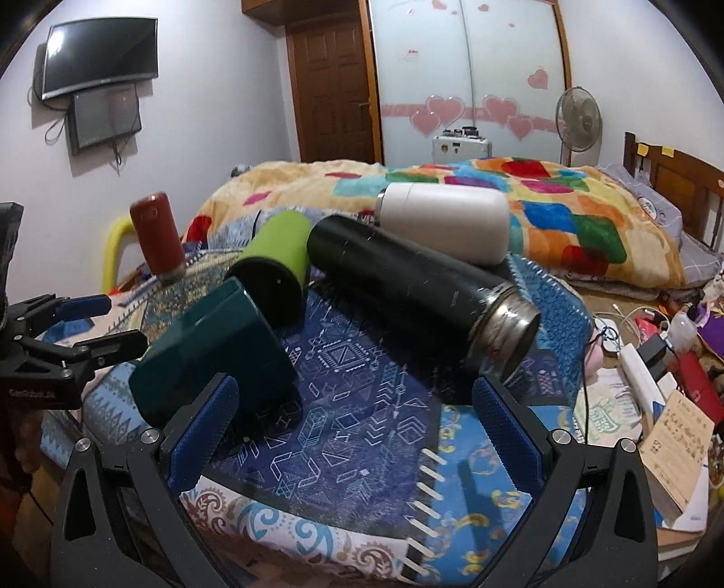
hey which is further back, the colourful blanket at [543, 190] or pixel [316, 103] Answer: I'd go with pixel [316, 103].
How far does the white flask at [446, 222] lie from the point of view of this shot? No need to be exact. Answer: Approximately 25cm.
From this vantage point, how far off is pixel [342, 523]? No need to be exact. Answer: That's 10cm.
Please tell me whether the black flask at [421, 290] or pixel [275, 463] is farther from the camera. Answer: Farther: the black flask at [421, 290]
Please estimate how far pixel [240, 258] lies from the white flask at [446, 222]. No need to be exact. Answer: Around 19cm.
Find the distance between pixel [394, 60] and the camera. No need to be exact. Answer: 147cm.
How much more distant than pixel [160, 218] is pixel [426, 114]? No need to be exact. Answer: 137cm more distance.
